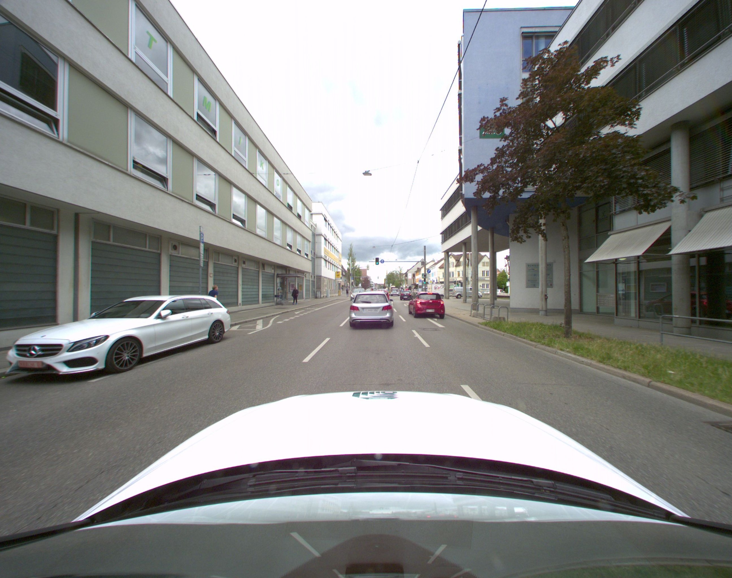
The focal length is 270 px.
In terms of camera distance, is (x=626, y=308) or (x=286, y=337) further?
(x=626, y=308)

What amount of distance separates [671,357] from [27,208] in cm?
1622

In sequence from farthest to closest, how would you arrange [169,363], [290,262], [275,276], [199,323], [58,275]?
[290,262] → [275,276] → [58,275] → [199,323] → [169,363]

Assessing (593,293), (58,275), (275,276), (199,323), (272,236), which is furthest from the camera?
(275,276)

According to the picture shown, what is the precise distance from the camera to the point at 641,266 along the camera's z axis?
39.3 feet

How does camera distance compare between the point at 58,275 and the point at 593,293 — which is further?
the point at 593,293

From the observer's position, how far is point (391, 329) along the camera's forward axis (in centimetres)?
1056

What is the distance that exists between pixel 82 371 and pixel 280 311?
14252mm

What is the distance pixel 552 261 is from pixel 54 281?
2423cm

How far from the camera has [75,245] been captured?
8580 millimetres

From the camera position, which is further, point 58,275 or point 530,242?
point 530,242

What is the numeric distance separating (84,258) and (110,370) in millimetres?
6307

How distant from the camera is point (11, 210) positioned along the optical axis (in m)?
7.12

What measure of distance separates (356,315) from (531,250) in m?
15.2

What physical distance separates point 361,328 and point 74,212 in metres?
9.82

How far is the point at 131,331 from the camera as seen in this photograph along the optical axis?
5.52 m

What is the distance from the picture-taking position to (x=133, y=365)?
5.48 m

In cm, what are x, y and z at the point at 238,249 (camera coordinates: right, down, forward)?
(-822, -232, 1692)

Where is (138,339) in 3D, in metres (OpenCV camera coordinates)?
(-4.84, 1.08, 5.70)

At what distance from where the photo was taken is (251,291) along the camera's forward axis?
20947mm

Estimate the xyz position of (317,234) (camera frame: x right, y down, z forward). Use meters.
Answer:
(-8.37, -8.23, 42.87)

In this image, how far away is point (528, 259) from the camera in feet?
63.3

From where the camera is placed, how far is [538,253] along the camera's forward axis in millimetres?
19027
